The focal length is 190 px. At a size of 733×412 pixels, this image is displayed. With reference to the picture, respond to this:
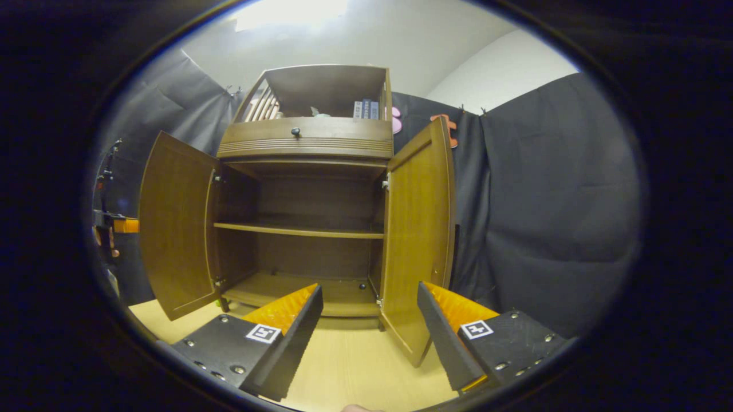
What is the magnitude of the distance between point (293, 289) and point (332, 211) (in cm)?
43.0

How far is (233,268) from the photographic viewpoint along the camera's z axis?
0.556 m

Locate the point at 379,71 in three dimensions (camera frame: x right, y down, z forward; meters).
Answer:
(0.054, -0.718, 0.608)

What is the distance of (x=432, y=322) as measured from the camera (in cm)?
10.0

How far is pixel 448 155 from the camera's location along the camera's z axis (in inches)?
9.33

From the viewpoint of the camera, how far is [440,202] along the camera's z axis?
0.255m

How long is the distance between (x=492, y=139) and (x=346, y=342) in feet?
4.940

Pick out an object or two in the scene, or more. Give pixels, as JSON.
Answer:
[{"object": "wooden floor", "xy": [355, 372]}]

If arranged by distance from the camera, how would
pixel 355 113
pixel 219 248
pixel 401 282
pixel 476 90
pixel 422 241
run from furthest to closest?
1. pixel 476 90
2. pixel 355 113
3. pixel 219 248
4. pixel 401 282
5. pixel 422 241

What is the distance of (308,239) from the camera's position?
33.12 inches

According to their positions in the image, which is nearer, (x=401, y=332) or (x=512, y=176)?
(x=401, y=332)

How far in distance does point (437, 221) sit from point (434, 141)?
145 millimetres

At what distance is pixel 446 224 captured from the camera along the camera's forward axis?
23.5 centimetres

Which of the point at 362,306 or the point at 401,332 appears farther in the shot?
the point at 362,306

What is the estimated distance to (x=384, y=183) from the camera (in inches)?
20.58

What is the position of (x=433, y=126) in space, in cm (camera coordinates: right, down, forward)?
(11.1, -16.0, 26.4)

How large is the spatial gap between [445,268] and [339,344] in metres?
0.483

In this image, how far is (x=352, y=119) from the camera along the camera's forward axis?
514mm
